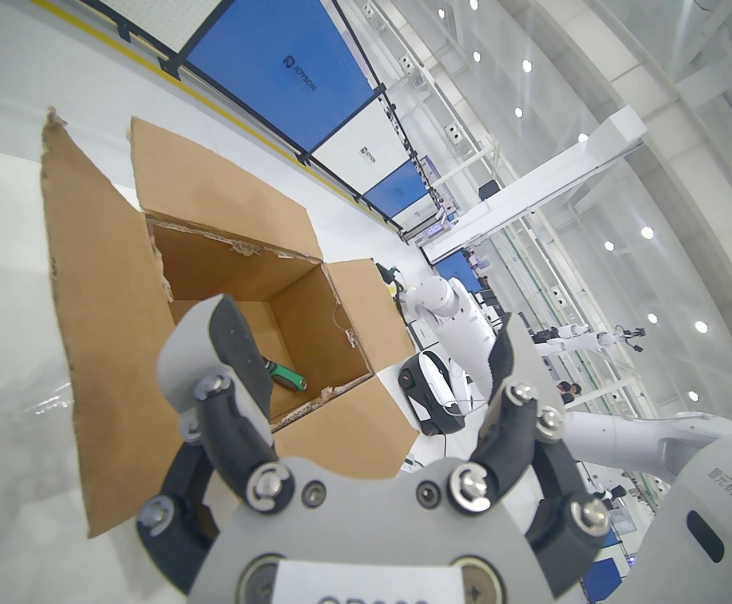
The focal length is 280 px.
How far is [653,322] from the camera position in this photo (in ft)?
17.697

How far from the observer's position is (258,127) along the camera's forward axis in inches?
93.65

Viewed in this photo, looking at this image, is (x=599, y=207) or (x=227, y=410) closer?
(x=227, y=410)

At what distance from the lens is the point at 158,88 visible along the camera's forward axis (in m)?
1.509

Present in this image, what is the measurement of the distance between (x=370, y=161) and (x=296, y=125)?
1148 mm

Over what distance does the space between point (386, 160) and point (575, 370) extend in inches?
253.50

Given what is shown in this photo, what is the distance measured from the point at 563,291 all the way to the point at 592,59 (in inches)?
171.87

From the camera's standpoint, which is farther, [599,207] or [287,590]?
[599,207]

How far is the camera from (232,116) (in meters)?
2.104

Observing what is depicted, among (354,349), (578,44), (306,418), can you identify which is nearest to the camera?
(306,418)

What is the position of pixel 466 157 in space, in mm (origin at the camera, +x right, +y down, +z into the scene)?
(2017, -3134, 5871)

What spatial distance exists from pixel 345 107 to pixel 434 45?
5.362m

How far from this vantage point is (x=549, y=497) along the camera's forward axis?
0.070m

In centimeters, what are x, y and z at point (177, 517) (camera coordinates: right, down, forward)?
(-4.9, 5.4, 6.4)

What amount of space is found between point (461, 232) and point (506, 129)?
95.33 inches

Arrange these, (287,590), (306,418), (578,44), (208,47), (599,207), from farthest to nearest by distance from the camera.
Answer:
1. (599,207)
2. (578,44)
3. (208,47)
4. (306,418)
5. (287,590)

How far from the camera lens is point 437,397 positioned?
2.164m

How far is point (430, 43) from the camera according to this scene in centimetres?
583.7

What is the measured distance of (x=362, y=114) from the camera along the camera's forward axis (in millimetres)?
2709

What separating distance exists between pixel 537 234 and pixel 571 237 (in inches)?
27.21

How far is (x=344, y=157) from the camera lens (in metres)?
3.171

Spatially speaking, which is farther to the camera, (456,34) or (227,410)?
(456,34)

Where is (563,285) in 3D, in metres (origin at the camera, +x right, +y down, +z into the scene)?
(4.321, -0.375, 6.156)
